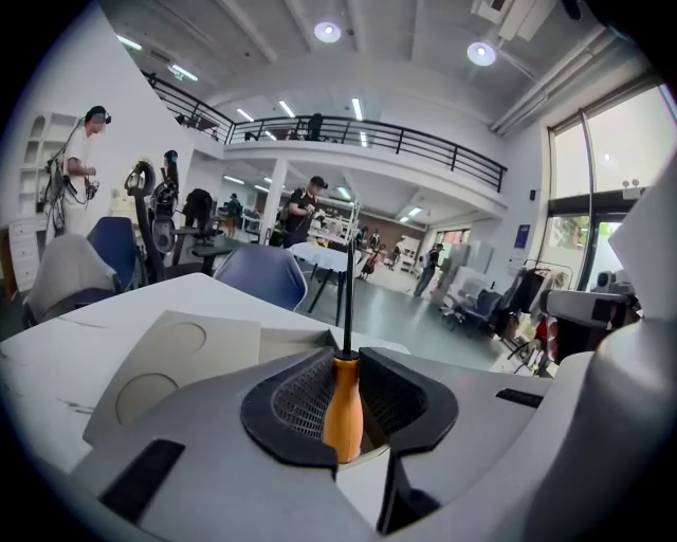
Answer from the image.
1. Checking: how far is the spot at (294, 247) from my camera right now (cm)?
144.8cm
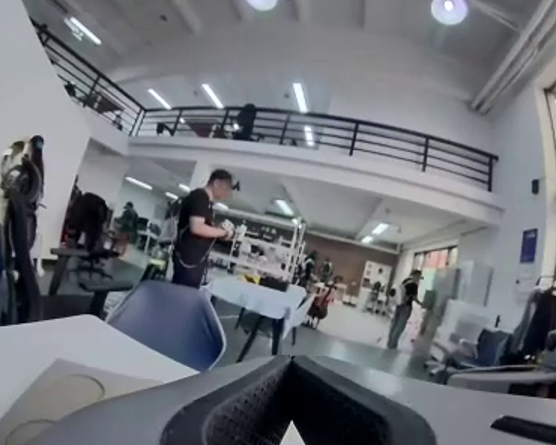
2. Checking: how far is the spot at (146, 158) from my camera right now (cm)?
438.6cm
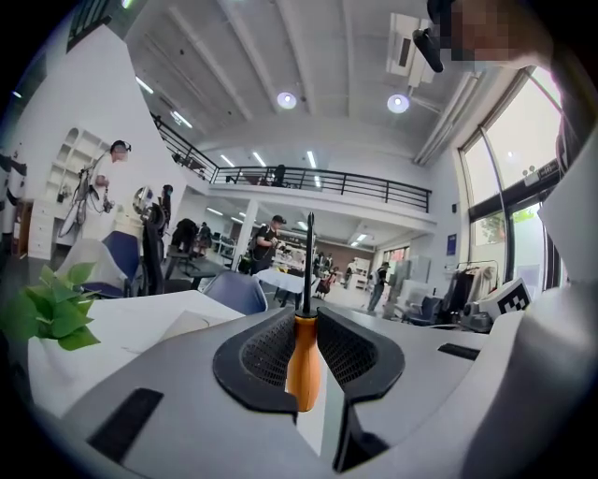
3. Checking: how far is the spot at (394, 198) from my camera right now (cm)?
340.6cm
